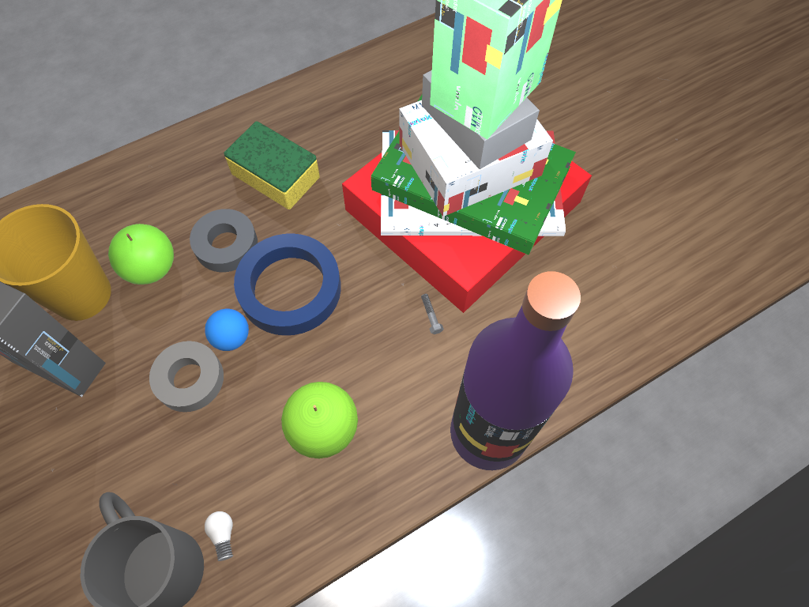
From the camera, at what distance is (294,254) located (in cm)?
71.6

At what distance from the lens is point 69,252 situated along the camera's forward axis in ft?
2.245

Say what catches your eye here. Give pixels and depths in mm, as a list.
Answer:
- bulb (220,533): 579 mm
- ball (227,329): 643 mm

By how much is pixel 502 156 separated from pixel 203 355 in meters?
0.349

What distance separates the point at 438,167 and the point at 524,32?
0.150m

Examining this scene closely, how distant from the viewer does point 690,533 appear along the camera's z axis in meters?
1.281

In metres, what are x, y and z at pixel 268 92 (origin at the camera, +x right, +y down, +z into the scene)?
(-0.172, -0.266, 0.827)

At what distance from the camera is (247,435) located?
0.639m

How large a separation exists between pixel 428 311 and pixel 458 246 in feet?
0.245

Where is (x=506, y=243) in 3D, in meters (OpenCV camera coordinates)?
(0.102, -0.061, 0.657)

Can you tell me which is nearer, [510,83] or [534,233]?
[510,83]

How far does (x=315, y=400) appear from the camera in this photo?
588 mm

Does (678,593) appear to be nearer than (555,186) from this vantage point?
No

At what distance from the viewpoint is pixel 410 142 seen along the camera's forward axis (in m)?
0.645

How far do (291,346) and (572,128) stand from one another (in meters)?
0.432

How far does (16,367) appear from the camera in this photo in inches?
26.28

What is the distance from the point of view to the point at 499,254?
668 millimetres

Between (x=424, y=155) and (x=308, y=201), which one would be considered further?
(x=308, y=201)
